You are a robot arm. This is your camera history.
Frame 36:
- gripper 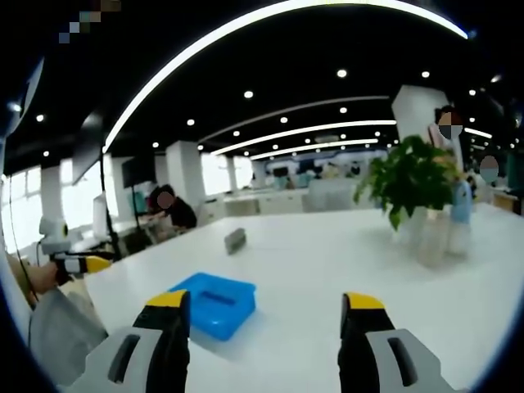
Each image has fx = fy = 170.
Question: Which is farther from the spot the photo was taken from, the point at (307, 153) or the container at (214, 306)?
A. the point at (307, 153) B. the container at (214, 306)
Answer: A

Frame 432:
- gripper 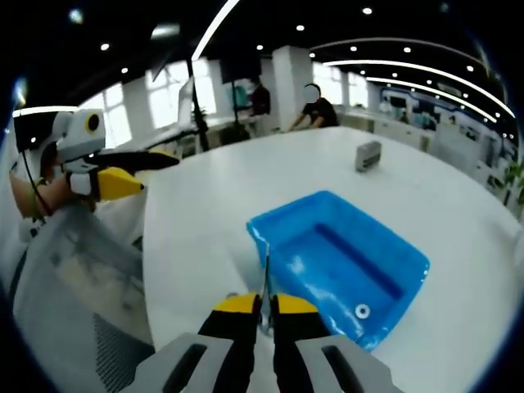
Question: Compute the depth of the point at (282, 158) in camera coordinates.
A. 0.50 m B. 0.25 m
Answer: A

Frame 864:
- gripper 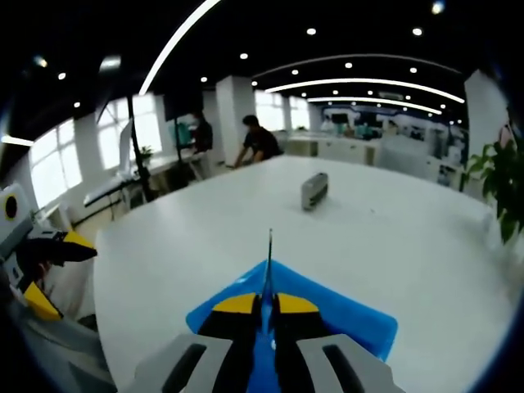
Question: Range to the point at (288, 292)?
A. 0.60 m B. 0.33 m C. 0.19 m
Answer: C

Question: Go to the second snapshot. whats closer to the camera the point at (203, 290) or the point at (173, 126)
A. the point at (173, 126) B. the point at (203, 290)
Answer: B

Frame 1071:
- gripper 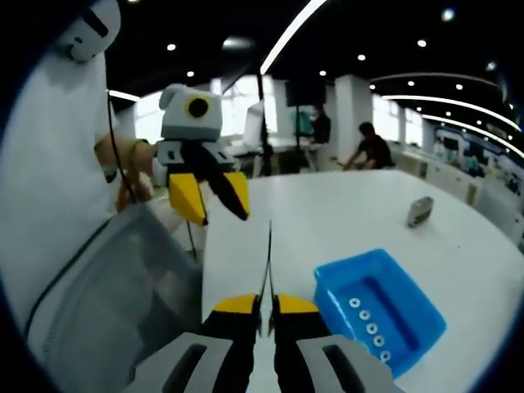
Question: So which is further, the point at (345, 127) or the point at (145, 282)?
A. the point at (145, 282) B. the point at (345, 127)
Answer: B

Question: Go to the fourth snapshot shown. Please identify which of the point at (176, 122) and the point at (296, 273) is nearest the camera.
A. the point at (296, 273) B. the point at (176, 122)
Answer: B

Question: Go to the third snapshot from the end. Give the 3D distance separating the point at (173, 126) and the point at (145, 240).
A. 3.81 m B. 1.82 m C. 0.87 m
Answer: A

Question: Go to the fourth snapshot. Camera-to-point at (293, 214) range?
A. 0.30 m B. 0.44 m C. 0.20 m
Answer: B

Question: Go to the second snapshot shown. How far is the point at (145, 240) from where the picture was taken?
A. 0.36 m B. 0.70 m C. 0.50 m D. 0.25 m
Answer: D

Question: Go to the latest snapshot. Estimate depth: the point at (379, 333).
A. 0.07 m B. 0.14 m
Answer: B

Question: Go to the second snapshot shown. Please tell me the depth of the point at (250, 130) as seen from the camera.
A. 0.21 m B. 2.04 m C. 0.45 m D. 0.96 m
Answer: B

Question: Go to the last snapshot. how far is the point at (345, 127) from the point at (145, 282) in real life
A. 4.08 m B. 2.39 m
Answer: A

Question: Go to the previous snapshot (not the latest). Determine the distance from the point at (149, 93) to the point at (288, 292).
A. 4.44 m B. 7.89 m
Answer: A

